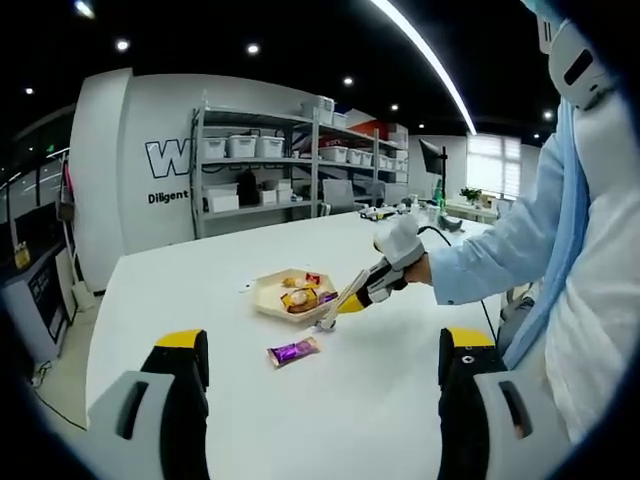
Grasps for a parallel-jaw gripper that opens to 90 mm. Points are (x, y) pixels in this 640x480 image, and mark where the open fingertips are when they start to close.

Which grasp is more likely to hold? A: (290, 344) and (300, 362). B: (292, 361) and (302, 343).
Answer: A

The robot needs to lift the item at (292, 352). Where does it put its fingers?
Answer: [[289, 343], [301, 362]]

